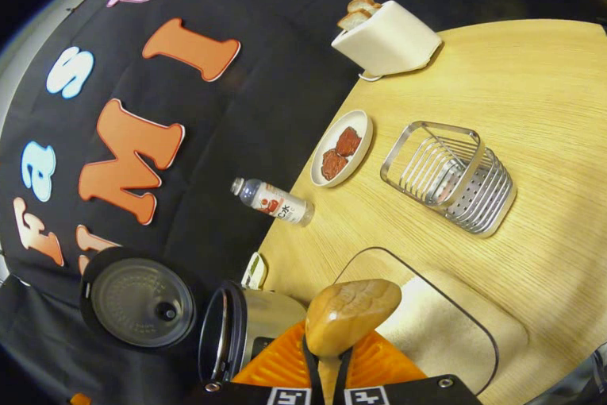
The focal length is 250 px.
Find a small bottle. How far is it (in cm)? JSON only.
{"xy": [274, 202], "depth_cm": 54.0}
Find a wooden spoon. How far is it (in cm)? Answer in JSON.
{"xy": [351, 314], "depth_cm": 9.0}
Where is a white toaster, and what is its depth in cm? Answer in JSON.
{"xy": [385, 38], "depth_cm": 36.9}
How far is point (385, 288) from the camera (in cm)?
10.0
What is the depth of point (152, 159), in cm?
62.6
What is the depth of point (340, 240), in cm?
47.7
